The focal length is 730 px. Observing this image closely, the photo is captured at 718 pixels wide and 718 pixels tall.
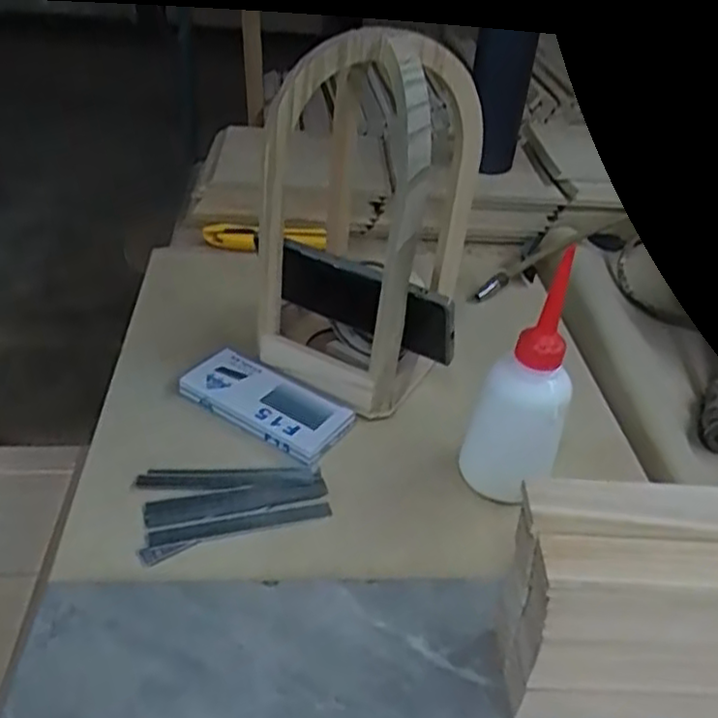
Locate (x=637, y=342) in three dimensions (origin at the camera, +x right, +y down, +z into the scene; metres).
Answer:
(0.252, -0.015, 0.657)

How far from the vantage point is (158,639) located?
38.6 centimetres

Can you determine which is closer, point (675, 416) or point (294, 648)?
point (294, 648)

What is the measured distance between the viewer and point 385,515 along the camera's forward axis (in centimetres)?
48.9

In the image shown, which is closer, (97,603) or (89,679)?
(89,679)

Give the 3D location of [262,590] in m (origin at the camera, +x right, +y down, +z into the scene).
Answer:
(-0.055, 0.132, 0.414)

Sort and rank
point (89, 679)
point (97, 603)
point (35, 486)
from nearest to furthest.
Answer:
point (89, 679)
point (97, 603)
point (35, 486)

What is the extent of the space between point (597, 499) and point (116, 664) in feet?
0.830

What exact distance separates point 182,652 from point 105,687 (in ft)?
0.130

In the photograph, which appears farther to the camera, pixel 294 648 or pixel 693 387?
pixel 693 387

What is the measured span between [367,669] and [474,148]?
0.349 meters

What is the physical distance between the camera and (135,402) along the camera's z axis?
54.4cm

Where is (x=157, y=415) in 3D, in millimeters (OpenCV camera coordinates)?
(-148, 41, 532)

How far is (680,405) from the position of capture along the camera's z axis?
1.951ft

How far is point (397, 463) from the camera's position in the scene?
0.528m

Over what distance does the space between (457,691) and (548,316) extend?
21.7cm

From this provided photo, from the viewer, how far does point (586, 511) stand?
0.325 m

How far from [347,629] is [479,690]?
76 millimetres

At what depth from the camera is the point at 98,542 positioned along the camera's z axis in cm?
44.1

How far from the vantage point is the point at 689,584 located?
297mm

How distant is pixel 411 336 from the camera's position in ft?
1.775

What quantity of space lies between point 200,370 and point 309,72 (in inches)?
9.22

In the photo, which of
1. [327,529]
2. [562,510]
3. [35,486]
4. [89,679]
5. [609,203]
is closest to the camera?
[562,510]
